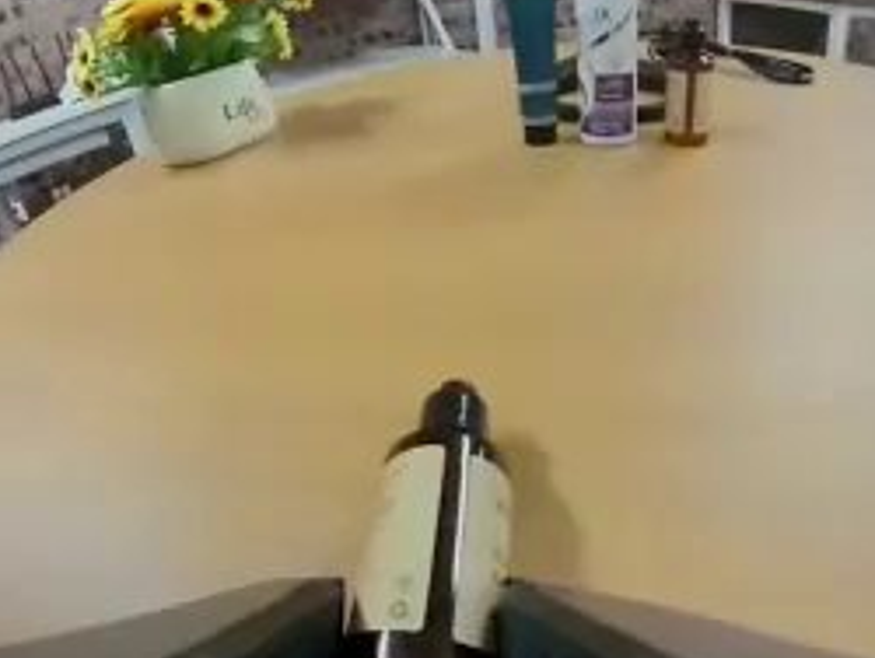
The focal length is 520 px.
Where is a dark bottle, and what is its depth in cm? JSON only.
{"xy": [435, 554], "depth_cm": 10.1}
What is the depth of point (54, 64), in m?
1.756
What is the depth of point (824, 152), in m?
0.306
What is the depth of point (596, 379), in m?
0.170
